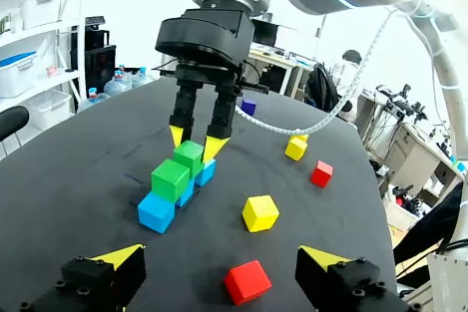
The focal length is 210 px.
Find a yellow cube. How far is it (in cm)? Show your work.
Position in the image: (261, 213)
Edge pixels: (242, 216), (277, 209)
Size in pixels = sqrt((277 - 242)**2 + (216 - 209)**2) = 36 px
Physical size ~ 4.3 cm
Distance from the camera = focal length * physical size / size in pixels = 210 * 4.3 / 36 = 25.1 cm
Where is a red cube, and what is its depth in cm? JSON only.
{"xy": [246, 281], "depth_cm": 16.5}
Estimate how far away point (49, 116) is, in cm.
111.2
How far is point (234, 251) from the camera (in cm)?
22.0
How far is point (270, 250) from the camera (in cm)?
22.7
